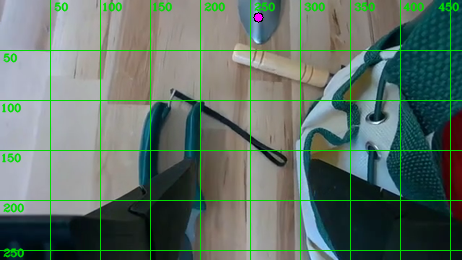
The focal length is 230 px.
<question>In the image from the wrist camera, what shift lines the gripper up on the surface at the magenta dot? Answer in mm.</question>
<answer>15 mm right / 84 mm up</answer>
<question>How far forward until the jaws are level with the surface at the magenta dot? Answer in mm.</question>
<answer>168 mm</answer>
